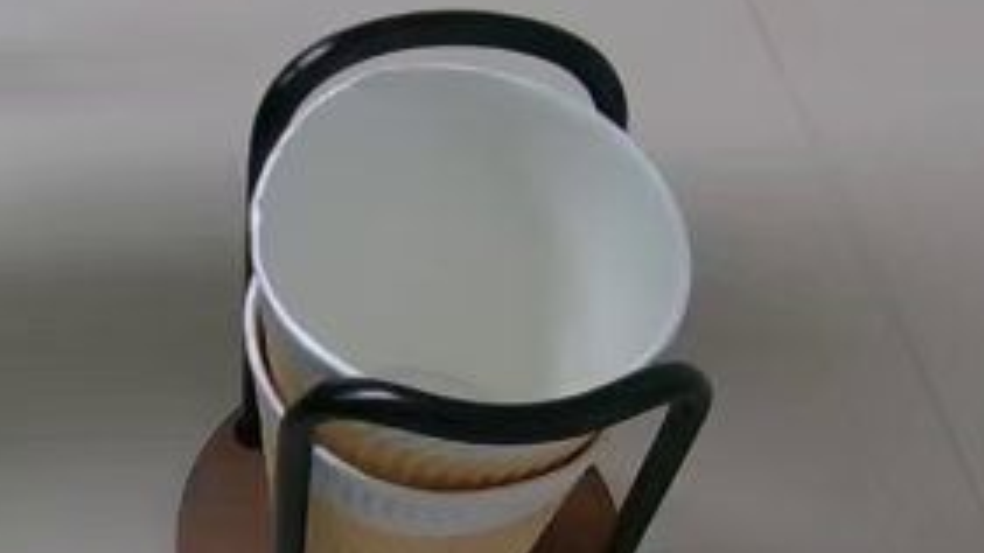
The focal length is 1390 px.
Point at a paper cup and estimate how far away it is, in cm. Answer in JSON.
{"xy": [460, 236], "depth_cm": 25.4}
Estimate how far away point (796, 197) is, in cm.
38.1
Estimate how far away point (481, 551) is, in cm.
24.7
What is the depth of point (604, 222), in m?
0.24
